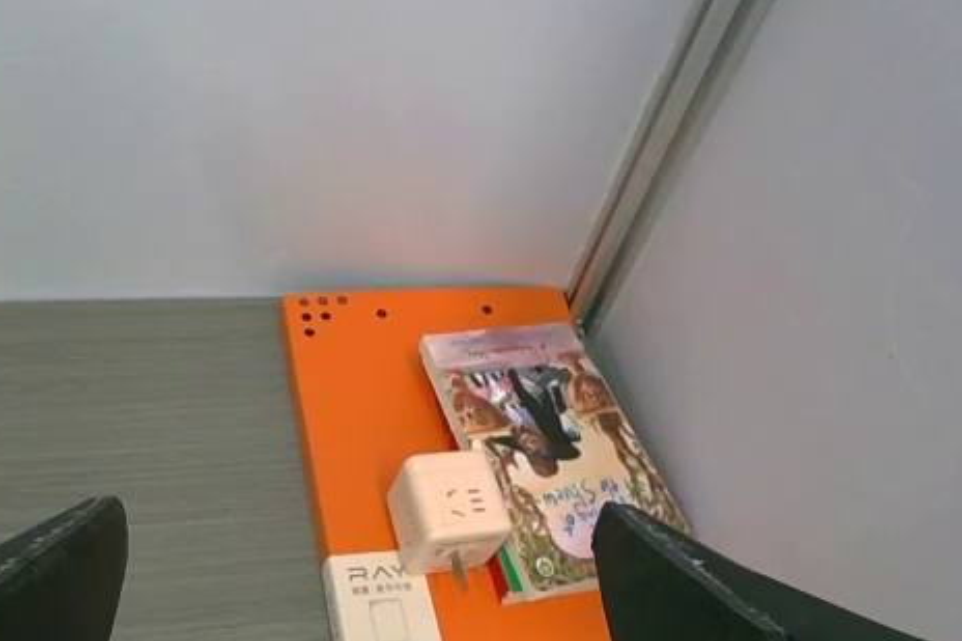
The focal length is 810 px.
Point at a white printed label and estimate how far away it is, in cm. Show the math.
Location: (380, 606)
Endpoints: (332, 624), (432, 605)
Size in the image = √((432 - 332)² + (624 - 605)²) = 102 px
True size ≈ 6.3 cm
Depth = focal length × true size / size in the image = 810 × 6.3 / 102 = 50.0 cm
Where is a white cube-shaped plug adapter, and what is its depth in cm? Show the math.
Location: (444, 498)
Endpoints: (392, 522), (503, 497)
Size in the image = √((503 - 392)² + (522 - 497)²) = 114 px
True size ≈ 7.1 cm
Depth = focal length × true size / size in the image = 810 × 7.1 / 114 = 50.4 cm
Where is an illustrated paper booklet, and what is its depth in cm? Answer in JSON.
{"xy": [523, 395], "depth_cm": 57.0}
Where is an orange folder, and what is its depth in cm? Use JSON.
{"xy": [365, 405], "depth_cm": 57.6}
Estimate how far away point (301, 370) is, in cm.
58.5
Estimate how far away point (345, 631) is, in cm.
47.7
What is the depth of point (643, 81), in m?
0.526
